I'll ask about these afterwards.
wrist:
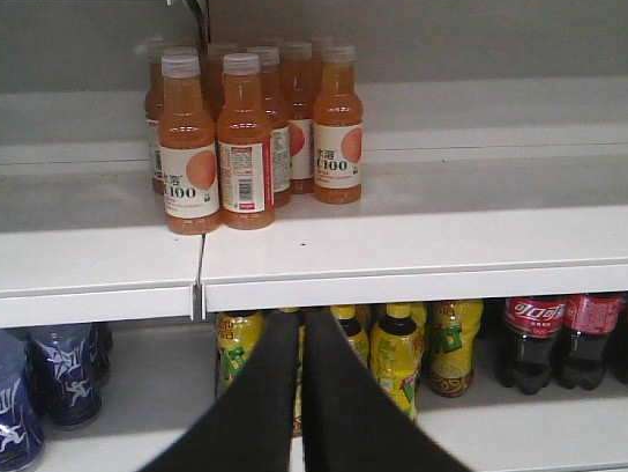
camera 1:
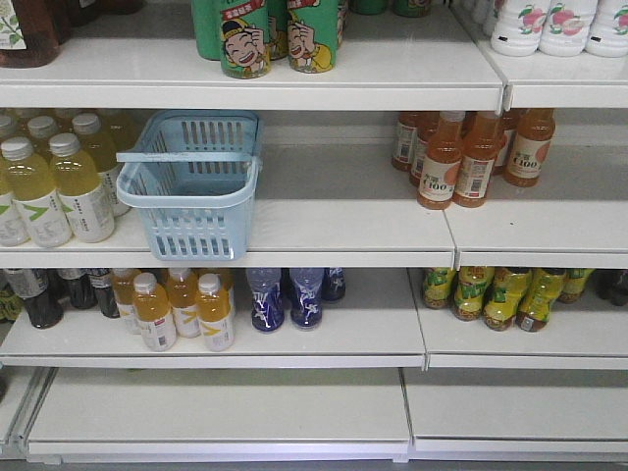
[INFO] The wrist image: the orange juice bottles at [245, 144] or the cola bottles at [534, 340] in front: The orange juice bottles.
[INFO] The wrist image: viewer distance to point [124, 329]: 97.5 centimetres.
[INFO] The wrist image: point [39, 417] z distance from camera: 75.1 centimetres.
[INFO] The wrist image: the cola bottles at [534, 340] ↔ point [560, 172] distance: 24.8 centimetres.
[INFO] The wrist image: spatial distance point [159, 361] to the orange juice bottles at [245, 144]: 45.4 centimetres.
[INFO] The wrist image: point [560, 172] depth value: 85.2 centimetres.
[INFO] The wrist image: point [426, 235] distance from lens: 66.2 centimetres.
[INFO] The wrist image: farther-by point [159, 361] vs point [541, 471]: 17.8 centimetres.
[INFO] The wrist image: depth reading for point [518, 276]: 59.9 centimetres.
